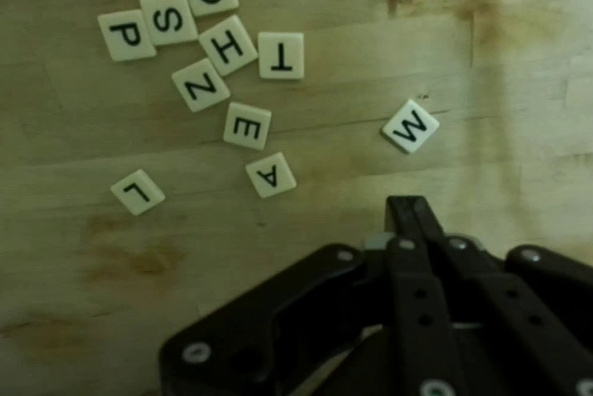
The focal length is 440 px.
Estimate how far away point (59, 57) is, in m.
0.187
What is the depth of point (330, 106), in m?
0.197
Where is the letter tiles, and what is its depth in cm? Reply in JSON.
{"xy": [168, 18], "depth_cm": 17.6}
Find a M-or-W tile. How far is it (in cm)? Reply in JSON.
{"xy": [410, 126], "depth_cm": 19.8}
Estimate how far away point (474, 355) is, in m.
0.088
